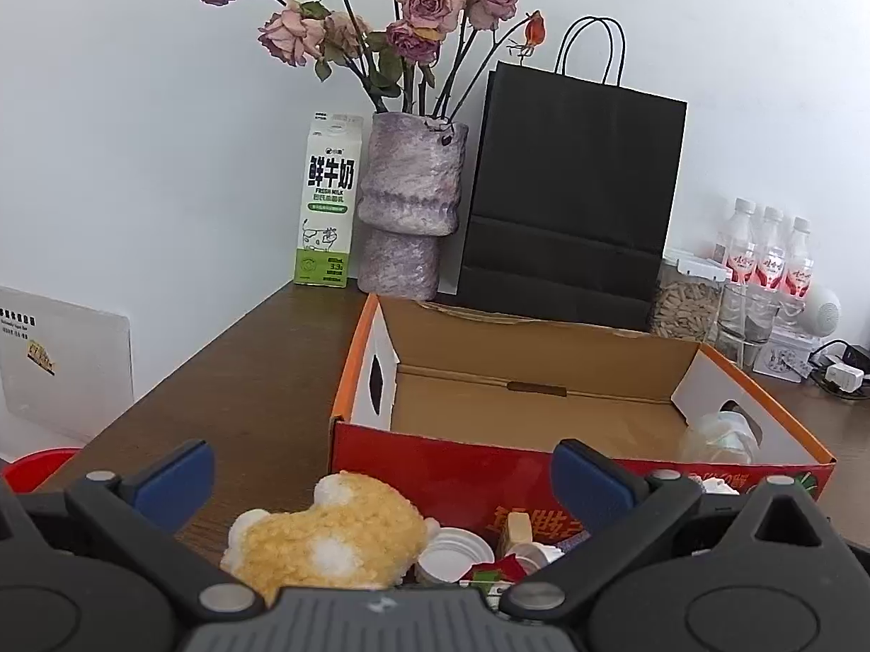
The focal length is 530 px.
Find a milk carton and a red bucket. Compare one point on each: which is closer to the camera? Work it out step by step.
Milk carton: at (330, 167), depth ≈ 67.1 cm
Red bucket: at (32, 470), depth ≈ 88.5 cm
Depths: 67.1 < 88.5
Closer to the camera: milk carton
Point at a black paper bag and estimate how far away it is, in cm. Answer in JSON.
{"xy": [578, 160], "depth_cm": 60.6}
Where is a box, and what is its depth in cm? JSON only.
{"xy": [452, 406], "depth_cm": 43.2}
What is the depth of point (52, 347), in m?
0.966
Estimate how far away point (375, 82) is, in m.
0.605
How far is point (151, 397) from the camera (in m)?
0.383
